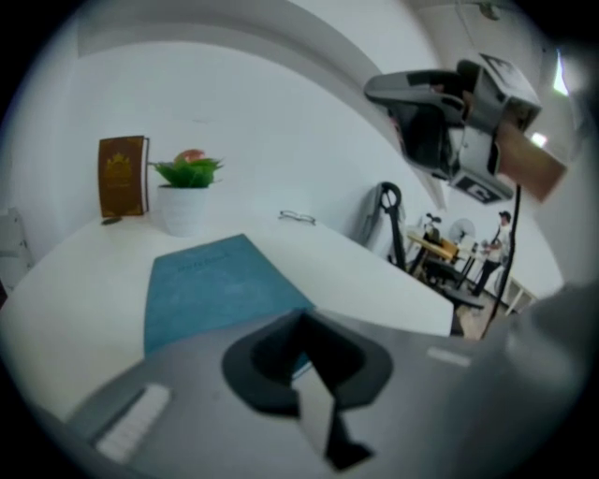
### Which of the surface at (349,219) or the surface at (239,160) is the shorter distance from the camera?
The surface at (239,160) is the nearer one.

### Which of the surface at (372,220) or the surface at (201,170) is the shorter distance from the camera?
The surface at (201,170) is the nearer one.

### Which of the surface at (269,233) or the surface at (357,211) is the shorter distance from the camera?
The surface at (269,233) is the nearer one.

